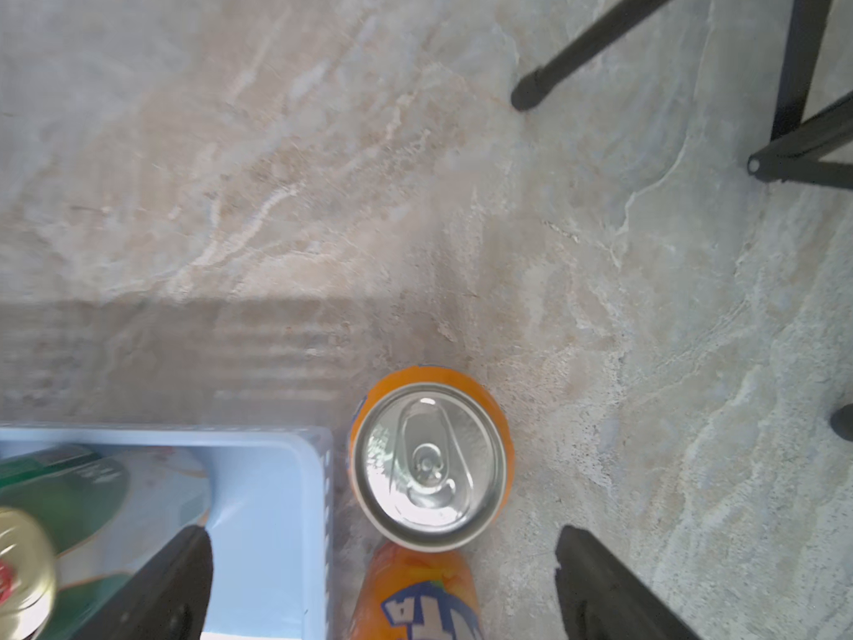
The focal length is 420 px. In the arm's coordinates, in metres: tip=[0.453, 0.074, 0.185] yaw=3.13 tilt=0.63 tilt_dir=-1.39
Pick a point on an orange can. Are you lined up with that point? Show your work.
Orange can: pixel (431, 452)
Going straight down, the gripper lands at: (405, 486)
Gap right in the picture ≈ 0.009 m
Gap up in the picture ≈ 0.011 m
Picture right, in the arm's axes = (cos(yaw), sin(yaw)) = (cos(3.13), sin(3.13)) = (-1.000, 0.012)
Picture up, in the arm's axes = (-sin(yaw), cos(yaw)) = (-0.012, -1.000)
Move = gap right × picture right + gap up × picture up = 0.009 × (-1.000, 0.012) + 0.011 × (-0.012, -1.000) = (-0.009, -0.011) m
Target = tip + move = (0.453, 0.074) + (-0.009, -0.011) = (0.444, 0.063) m
Length of the move = √((-0.009)² + (-0.011)²) = 0.014 m
Lined up (within 0.02 m)? 0.014 < 0.02, so yes
